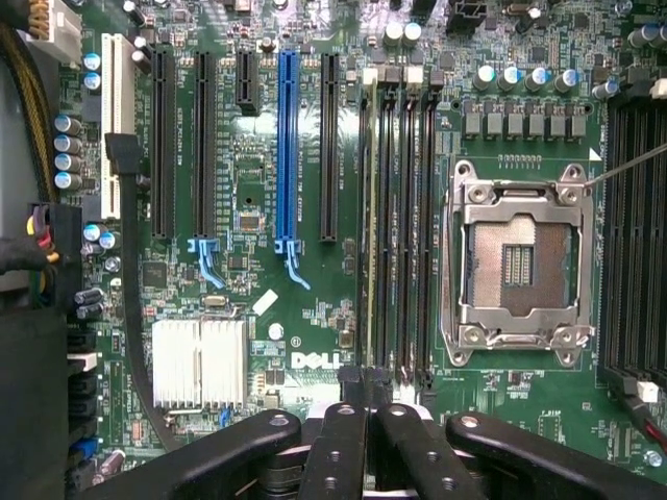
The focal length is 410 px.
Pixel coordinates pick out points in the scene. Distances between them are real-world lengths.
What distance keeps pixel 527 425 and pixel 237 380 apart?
0.150 metres

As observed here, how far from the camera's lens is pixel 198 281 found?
0.207 m

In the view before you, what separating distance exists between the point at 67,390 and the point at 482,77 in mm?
242

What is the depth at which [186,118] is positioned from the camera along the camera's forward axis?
204 millimetres

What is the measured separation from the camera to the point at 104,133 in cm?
18.0

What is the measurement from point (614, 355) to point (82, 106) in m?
0.293

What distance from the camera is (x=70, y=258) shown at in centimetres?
19.4

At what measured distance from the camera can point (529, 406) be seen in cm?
21.0

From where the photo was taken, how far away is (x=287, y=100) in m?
0.199

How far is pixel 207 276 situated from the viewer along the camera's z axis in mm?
190

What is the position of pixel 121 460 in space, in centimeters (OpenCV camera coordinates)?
(-10.8, 10.6, 20.9)

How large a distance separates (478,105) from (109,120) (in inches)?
6.99

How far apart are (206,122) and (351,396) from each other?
14.3 cm

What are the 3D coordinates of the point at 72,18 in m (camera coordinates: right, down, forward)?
(-0.124, -0.114, 0.194)

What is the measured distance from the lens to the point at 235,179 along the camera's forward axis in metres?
0.205

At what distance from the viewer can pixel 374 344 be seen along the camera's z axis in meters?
0.205

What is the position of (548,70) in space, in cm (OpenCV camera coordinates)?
(10.9, -9.3, 20.4)

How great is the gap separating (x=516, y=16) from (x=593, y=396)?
197 mm
